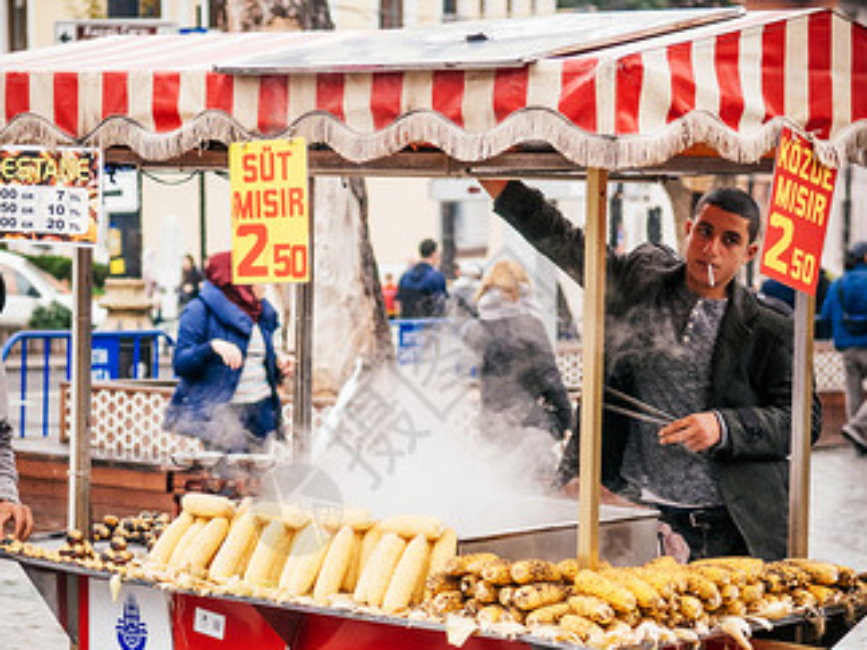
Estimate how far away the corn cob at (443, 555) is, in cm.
441.4
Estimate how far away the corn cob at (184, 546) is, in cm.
484.4
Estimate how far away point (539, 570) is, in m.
4.164
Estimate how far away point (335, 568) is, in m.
4.496
